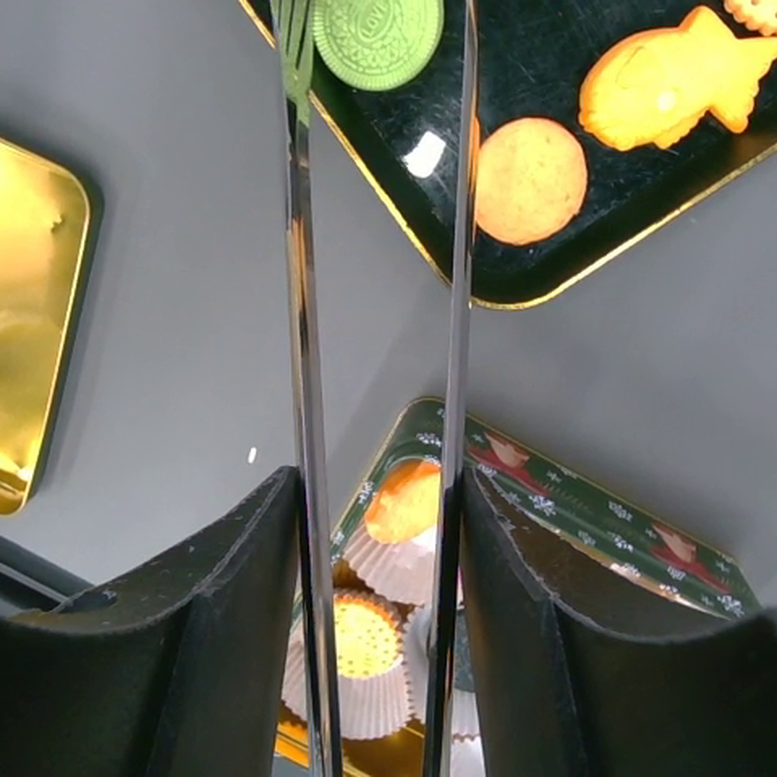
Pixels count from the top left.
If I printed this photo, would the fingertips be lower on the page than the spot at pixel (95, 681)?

no

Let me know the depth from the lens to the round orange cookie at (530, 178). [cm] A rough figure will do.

22 cm

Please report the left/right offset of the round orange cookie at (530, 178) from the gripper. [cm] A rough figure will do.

5 cm right

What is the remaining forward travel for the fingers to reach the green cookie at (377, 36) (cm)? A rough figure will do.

15 cm

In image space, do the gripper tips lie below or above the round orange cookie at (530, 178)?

below

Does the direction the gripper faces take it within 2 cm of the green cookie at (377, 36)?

no

